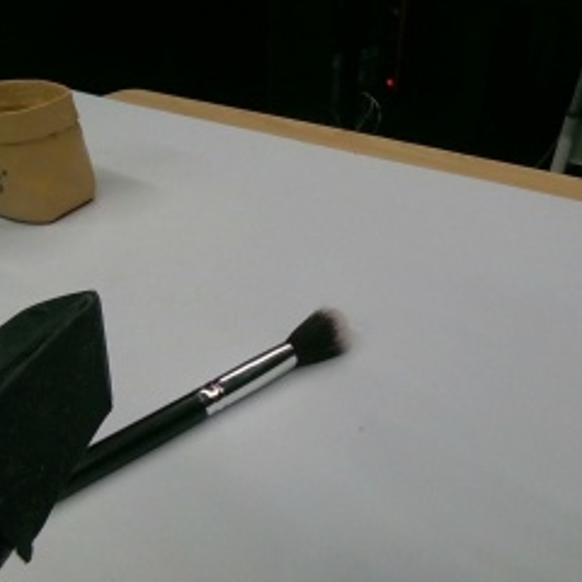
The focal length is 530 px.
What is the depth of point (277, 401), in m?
0.226
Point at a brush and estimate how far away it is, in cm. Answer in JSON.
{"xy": [316, 343], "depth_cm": 23.4}
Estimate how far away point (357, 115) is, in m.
1.890
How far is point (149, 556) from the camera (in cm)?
17.2
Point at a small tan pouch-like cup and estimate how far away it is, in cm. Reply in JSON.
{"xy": [23, 144], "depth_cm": 32.7}
